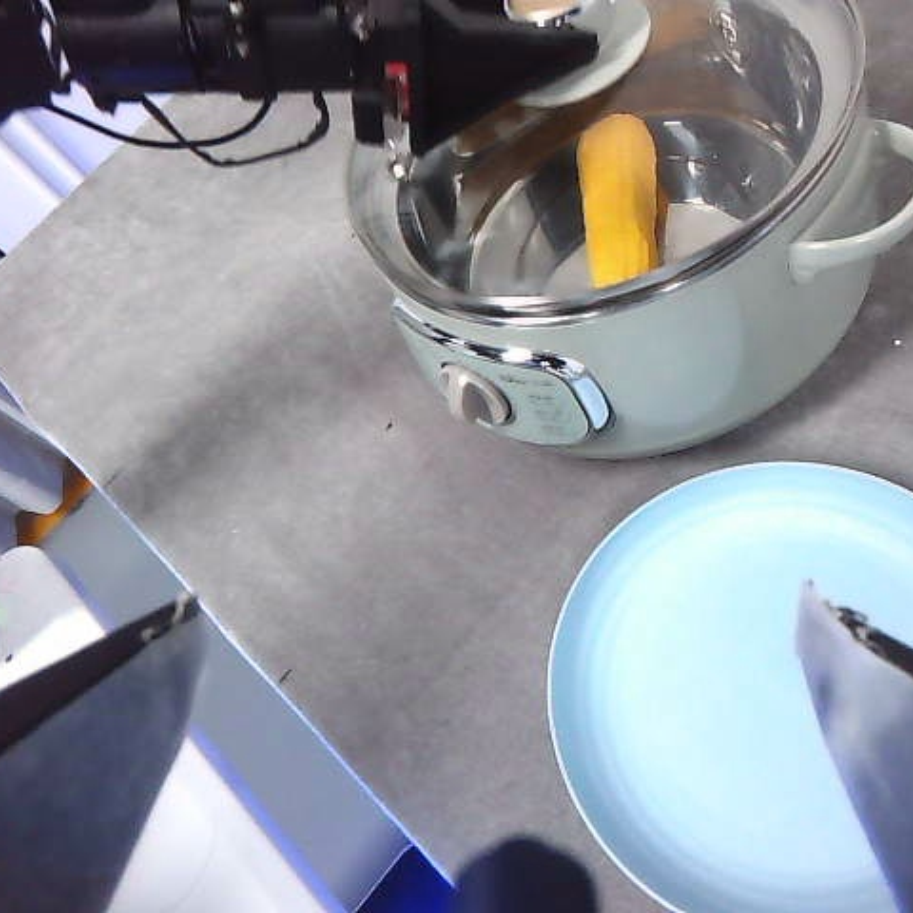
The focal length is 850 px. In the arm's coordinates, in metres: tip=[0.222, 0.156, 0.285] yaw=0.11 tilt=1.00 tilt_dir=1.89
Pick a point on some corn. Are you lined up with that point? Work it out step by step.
Corn: at (622, 200)
Spot straight below the gripper: (702, 877)
Error right in the picture ≈ 0.004 m
Error up in the picture ≈ 0.302 m
Picture right, in the arm's axes = (cos(yaw), sin(yaw)) = (cos(0.11), sin(0.11)) = (0.994, 0.110)
Picture up, in the arm's axes = (-sin(yaw), cos(yaw)) = (-0.110, 0.994)
Move = error right × picture right + error up × picture up = 0.004 × (0.994, 0.110) + 0.302 × (-0.110, 0.994) = (-0.029, 0.301) m
Goal = tip + move = (0.222, 0.156) + (-0.029, 0.301) = (0.193, 0.457) m
Distance to move = √((-0.029)² + 0.301²) = 0.302 m
Lined up (within 0.02 m)? 0.302 ≥ 0.02, so no
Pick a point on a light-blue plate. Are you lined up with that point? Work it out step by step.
Light-blue plate: at (704, 784)
Spot straight below the gripper: (702, 877)
Error right in the picture ≈ 0.005 m
Error up in the picture ≈ 0.036 m
Picture right, in the arm's axes = (cos(yaw), sin(yaw)) = (cos(0.11), sin(0.11)) = (0.994, 0.110)
Picture up, in the arm's axes = (-sin(yaw), cos(yaw)) = (-0.110, 0.994)
Move = error right × picture right + error up × picture up = 0.005 × (0.994, 0.110) + 0.036 × (-0.110, 0.994) = (0.001, 0.036) m
Goal = tip + move = (0.222, 0.156) + (0.001, 0.036) = (0.223, 0.192) m
Distance to move = √(0.001² + 0.036²) = 0.036 m
Lined up (within 0.02 m)? 0.036 ≥ 0.02, so no
